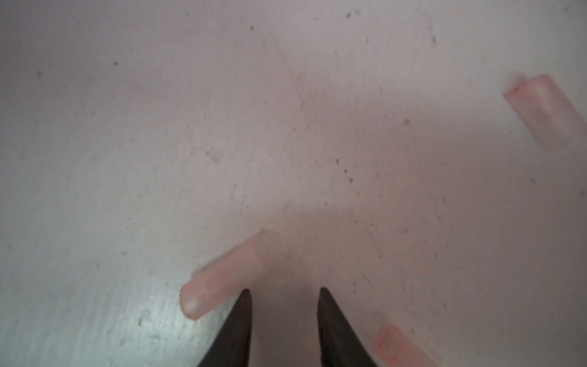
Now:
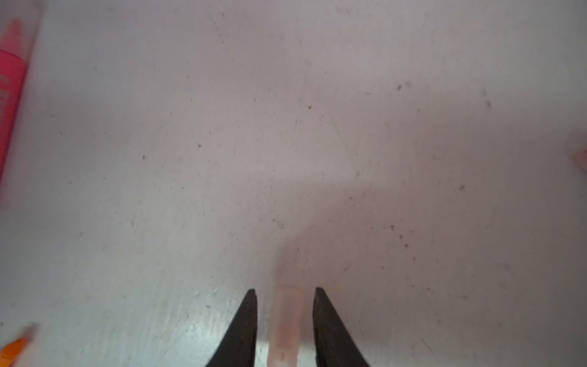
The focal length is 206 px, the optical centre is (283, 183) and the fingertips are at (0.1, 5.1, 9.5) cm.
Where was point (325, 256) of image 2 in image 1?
[266, 192]
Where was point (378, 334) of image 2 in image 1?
[320, 272]
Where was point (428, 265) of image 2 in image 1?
[371, 200]
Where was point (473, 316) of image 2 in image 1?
[412, 249]
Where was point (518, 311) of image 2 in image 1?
[452, 242]
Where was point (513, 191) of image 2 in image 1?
[453, 127]
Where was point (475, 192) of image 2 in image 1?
[419, 126]
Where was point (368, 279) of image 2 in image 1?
[311, 216]
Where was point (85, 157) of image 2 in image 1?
out of view
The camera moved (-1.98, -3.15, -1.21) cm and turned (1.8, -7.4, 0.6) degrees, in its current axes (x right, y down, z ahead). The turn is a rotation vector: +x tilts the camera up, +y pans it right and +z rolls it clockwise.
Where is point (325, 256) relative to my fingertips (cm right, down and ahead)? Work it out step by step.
In image 1: (266, 192)
Lens distortion: small
Without the rotation = (266, 192) rotated by (-1.8, 7.4, -0.6) degrees = (293, 199)
Disparity in y = 199 - 256 = -57 px
Pixels from centre = 199 - 183 = 16 px
Depth = (focal length * move down - pixels from centre * move ahead) / disparity = (206 * (-3.15) - 16 * (-1.21)) / (-57) = (-648.9 - (-19.36)) / (-57) = -629.54 / (-57) = 11.0 cm
Right of the camera ≈ 2.3 cm
Down from the camera ≈ 3.7 cm
From the fingertips = (right, down, depth) - fingertips = (2.3, 3.7, 11.0) - (0.1, 5.1, 9.5) = (2.2, -1.4, 1.5) cm
Is that point where the fingertips would close? no
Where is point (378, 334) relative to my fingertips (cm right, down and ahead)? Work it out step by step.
In image 1: (320, 272)
Lens distortion: small, but non-square pixels can throw off triangulation
Depth by eye ≈ 11.2 cm
Right of the camera ≈ 5.2 cm
Down from the camera ≈ 7.7 cm
From the fingertips = (right, down, depth) - fingertips = (5.2, 7.7, 11.2) - (0.1, 5.1, 9.5) = (5.1, 2.6, 1.7) cm
Is that point where the fingertips would close? no
